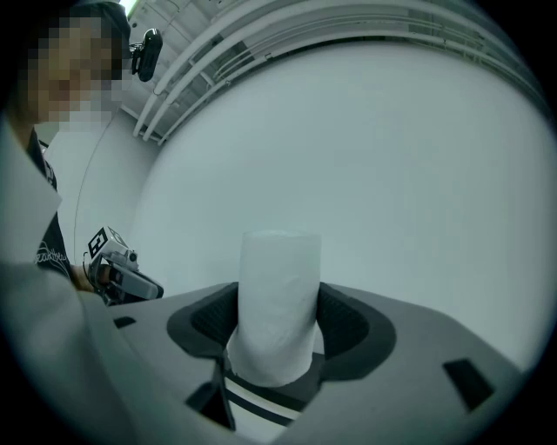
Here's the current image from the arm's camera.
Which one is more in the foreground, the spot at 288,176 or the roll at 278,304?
roll at 278,304
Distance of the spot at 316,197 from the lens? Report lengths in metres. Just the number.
0.209
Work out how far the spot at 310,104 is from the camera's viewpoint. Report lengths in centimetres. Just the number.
29.3
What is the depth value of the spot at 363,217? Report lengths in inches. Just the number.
6.6
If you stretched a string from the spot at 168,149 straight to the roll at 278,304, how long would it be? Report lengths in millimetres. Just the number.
1741
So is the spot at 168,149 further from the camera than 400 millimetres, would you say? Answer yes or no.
yes
